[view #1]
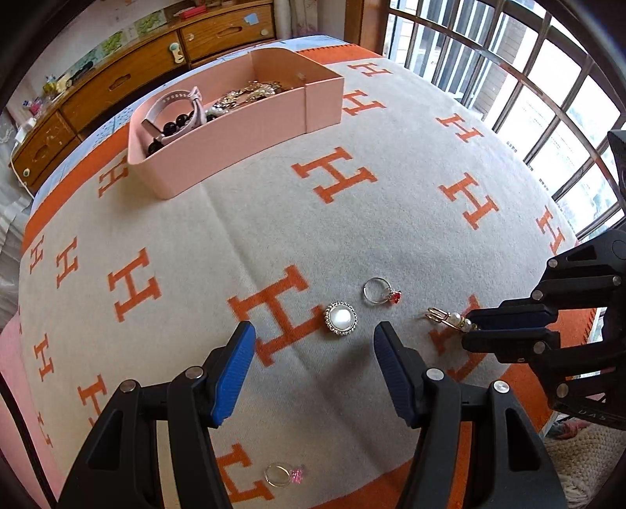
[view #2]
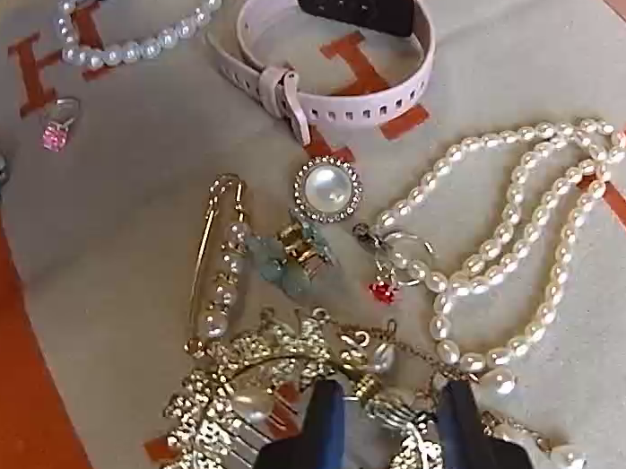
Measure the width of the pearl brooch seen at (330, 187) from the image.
0.8 in
